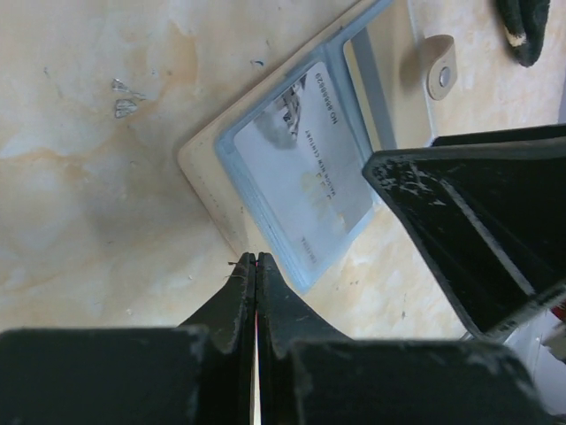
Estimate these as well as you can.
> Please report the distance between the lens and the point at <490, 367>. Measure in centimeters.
3.4 centimeters
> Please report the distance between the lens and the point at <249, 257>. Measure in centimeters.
14.3 centimeters
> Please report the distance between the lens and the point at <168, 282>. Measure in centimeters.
14.8 centimeters
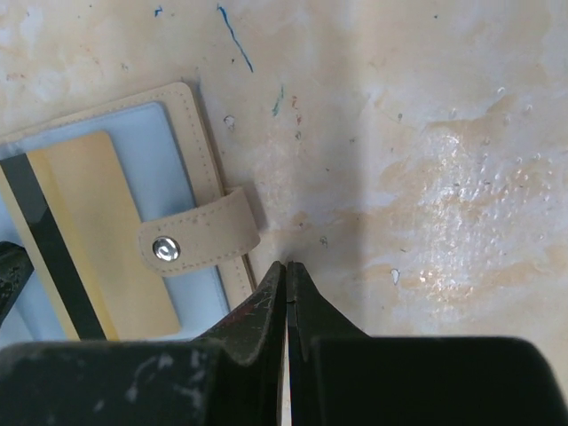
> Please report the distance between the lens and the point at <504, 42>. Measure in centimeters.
11.8 centimeters
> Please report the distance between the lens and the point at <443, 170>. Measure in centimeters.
13.2 centimeters
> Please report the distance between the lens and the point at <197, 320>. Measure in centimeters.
16.2 centimeters
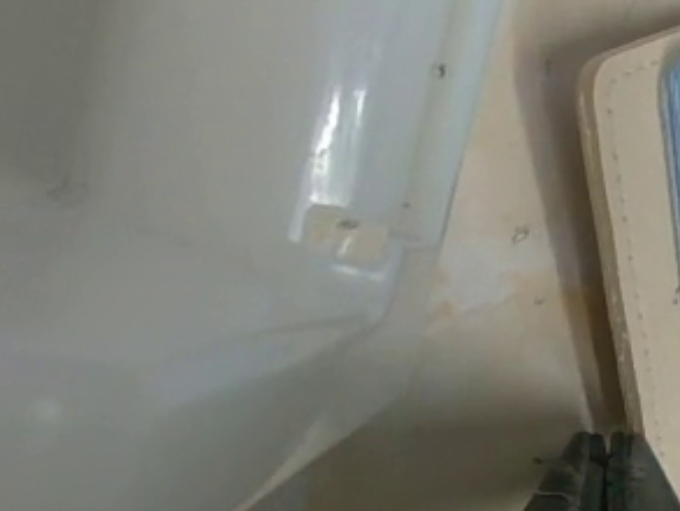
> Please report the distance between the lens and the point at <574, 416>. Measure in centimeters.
14.4 centimeters
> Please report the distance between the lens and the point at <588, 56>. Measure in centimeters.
13.7 centimeters
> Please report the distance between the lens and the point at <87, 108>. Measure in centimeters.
11.1 centimeters
